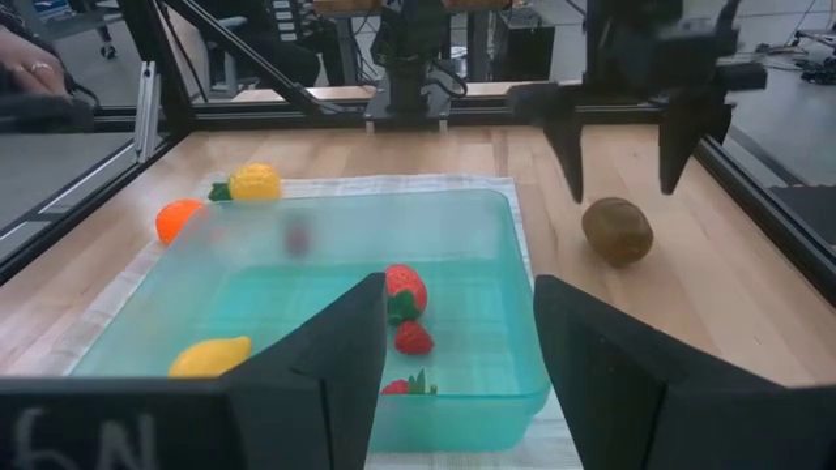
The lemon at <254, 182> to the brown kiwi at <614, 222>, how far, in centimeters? Around 34.8cm
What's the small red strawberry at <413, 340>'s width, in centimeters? Around 2.4cm
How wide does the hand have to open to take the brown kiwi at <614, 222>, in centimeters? Around 6.1cm
